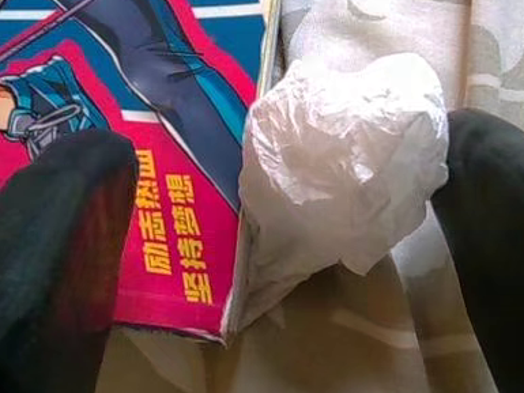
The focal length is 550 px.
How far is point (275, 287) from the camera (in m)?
0.115
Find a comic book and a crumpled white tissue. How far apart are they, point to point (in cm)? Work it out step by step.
Comic book: pixel (61, 60), depth ≈ 13.2 cm
Crumpled white tissue: pixel (346, 162), depth ≈ 8.6 cm
Gap across the image ≈ 6.9 cm
Depth gap = 13.2 − 8.6 = 4.6 cm
Straight-line distance = √(gap across the image² + depth gap²) = √(6.9² + 4.6²) = 8.3 cm
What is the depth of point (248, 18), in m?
0.126
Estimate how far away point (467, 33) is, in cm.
12.8
